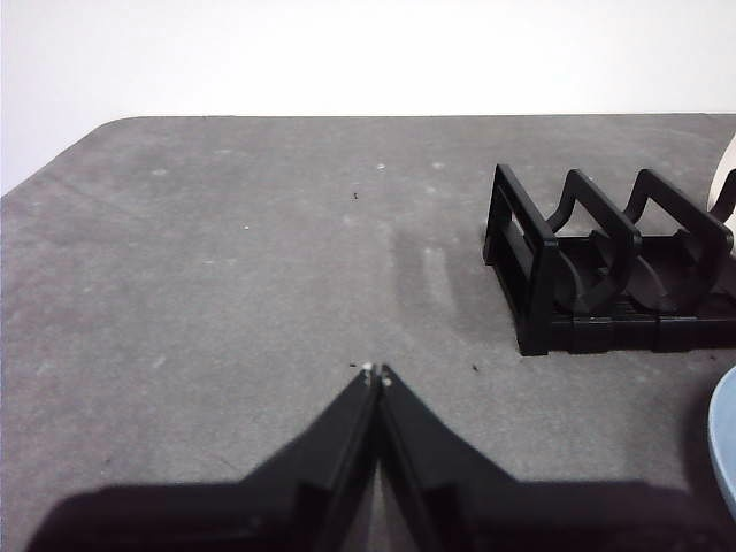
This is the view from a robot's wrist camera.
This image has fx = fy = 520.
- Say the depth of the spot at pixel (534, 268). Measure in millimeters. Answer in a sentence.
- From the viewpoint of this photo, the spot at pixel (534, 268) is 294 millimeters away.
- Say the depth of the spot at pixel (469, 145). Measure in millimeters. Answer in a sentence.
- From the viewpoint of this photo, the spot at pixel (469, 145) is 643 millimeters away.
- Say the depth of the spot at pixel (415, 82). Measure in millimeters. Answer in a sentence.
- From the viewpoint of this photo, the spot at pixel (415, 82) is 732 millimeters away.
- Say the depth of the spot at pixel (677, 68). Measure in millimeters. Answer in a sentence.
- From the viewpoint of this photo, the spot at pixel (677, 68) is 735 millimeters away.
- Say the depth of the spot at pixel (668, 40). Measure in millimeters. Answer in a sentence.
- From the viewpoint of this photo, the spot at pixel (668, 40) is 715 millimeters away.
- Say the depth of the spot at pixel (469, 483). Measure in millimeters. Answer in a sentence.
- From the viewpoint of this photo, the spot at pixel (469, 483) is 58 millimeters away.
